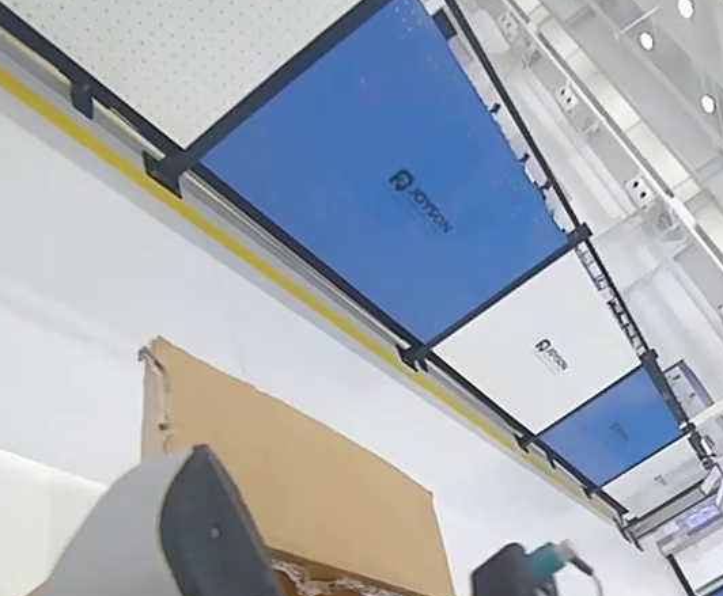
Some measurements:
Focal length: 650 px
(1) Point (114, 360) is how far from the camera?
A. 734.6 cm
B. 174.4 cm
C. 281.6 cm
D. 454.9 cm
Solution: B.
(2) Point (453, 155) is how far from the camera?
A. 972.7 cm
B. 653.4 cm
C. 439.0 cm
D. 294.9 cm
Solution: D.
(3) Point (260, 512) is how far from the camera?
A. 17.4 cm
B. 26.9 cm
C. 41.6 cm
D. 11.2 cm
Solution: C.
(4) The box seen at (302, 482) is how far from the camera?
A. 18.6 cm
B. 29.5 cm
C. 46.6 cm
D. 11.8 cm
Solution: C.
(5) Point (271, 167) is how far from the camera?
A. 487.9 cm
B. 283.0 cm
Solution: B.
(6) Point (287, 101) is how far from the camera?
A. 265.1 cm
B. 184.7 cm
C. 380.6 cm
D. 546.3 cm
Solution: A.
